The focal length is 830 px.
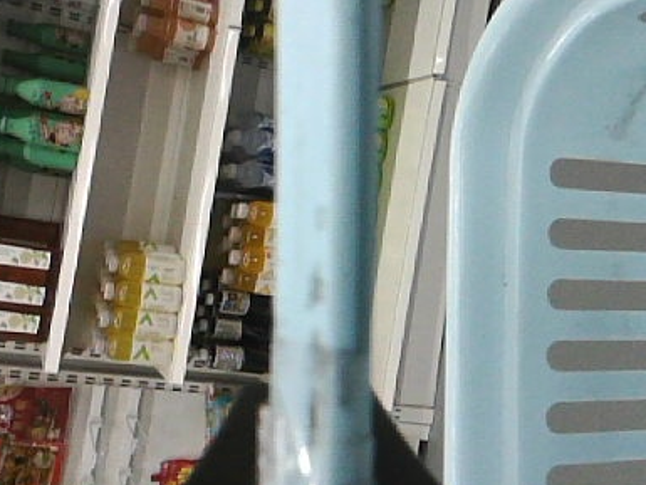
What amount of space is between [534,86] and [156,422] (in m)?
2.235

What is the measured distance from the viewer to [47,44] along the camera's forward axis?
83.28 inches

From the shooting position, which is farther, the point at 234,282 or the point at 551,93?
the point at 234,282

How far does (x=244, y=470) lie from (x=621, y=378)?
6.94 inches

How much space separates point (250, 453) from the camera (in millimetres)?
93

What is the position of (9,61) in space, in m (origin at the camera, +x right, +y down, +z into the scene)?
(-0.780, -0.451, 2.059)

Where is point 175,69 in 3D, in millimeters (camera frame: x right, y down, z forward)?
(-407, -477, 2285)

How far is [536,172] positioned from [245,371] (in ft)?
6.563

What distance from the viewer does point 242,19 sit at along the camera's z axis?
2.159 meters

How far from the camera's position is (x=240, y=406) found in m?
0.115

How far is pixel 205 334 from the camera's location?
2.187 m

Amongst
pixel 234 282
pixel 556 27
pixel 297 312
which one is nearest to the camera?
pixel 297 312

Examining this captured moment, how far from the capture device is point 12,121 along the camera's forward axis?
73.77 inches

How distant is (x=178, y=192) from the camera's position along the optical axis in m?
2.285

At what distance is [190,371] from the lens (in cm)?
239.1

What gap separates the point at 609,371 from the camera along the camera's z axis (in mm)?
238

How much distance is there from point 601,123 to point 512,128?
0.097 feet

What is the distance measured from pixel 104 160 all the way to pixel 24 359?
0.567m

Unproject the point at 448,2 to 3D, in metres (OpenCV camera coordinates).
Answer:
(0.330, -0.629, 2.186)

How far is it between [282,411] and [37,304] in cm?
195.0

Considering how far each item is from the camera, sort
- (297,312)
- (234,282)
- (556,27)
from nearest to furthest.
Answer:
(297,312), (556,27), (234,282)

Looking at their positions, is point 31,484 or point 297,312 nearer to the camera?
point 297,312
